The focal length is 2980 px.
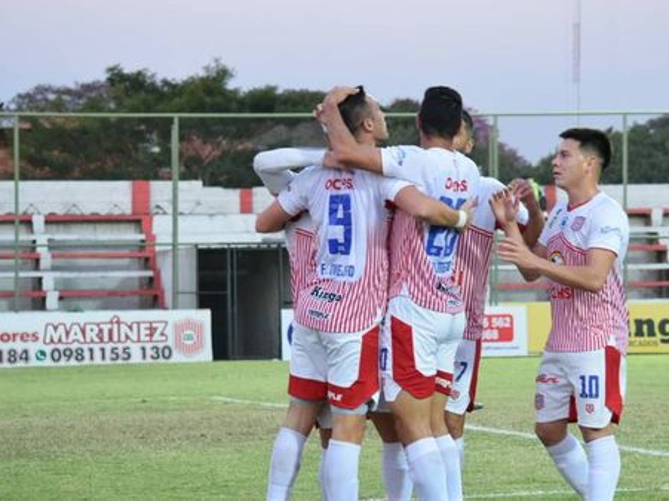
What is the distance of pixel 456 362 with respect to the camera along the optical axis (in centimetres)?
1666

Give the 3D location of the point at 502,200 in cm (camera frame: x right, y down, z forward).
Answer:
(88, -26, 1568)

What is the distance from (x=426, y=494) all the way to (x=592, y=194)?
2.33 metres

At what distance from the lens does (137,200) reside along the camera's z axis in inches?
2255

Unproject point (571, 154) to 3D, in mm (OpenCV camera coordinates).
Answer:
(1298, -523, 16269)

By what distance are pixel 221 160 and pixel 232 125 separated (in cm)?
88

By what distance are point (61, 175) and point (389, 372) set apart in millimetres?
41681

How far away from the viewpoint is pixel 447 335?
1528cm

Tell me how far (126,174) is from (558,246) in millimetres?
39214

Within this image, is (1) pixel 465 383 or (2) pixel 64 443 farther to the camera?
(2) pixel 64 443

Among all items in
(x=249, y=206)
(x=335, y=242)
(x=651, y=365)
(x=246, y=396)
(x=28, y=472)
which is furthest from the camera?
(x=249, y=206)

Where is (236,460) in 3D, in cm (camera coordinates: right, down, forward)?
(-74, 159, 2259)

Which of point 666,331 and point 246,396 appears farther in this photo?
point 666,331

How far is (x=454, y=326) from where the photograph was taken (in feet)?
50.3

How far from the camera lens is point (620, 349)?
16.2m

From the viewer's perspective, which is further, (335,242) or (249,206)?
(249,206)

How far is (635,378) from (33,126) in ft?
57.4

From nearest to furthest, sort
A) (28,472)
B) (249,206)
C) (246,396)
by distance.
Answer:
(28,472), (246,396), (249,206)

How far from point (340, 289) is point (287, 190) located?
0.84 meters

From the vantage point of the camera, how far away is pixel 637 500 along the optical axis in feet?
59.2

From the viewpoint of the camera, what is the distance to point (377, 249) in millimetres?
14878

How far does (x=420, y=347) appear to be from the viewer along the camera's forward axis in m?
15.0

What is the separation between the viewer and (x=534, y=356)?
165ft
